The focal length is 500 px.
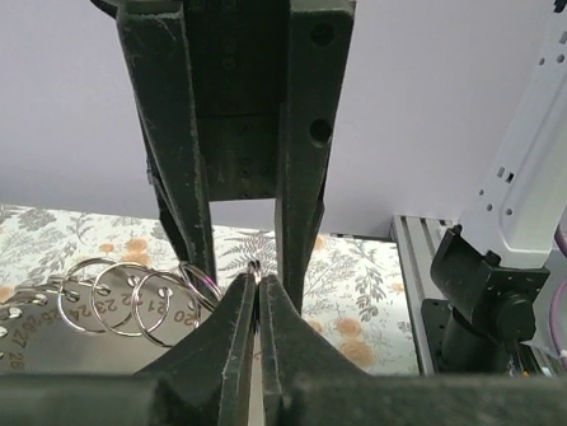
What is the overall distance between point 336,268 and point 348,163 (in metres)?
0.18

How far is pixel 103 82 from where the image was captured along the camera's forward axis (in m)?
0.72

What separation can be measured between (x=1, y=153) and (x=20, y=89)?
0.12 m

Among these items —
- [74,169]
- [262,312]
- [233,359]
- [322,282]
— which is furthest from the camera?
[74,169]

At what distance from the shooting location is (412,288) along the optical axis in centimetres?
62.2

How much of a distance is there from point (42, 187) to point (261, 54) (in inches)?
29.84

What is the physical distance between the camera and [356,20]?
25.80 inches

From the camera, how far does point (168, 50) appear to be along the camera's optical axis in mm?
154

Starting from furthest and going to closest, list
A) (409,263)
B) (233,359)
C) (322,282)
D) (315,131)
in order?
(409,263)
(322,282)
(315,131)
(233,359)

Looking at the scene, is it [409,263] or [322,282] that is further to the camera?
[409,263]

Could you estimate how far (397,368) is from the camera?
19.76 inches

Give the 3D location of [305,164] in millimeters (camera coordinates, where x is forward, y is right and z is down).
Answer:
(176, 8, -17)

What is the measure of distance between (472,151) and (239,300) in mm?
686

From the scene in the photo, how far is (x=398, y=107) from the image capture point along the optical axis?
708mm

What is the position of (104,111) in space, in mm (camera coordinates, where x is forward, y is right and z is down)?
(744, -272, -155)

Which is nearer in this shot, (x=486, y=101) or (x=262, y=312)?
(x=262, y=312)

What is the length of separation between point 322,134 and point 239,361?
11.0cm

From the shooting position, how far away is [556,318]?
22.14 inches

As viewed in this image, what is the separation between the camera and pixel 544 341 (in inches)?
21.55

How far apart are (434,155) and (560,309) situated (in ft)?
0.88

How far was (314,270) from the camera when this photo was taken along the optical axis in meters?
0.65

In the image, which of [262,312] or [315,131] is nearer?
[262,312]

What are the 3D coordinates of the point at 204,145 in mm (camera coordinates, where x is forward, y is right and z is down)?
(186, -30, -25)
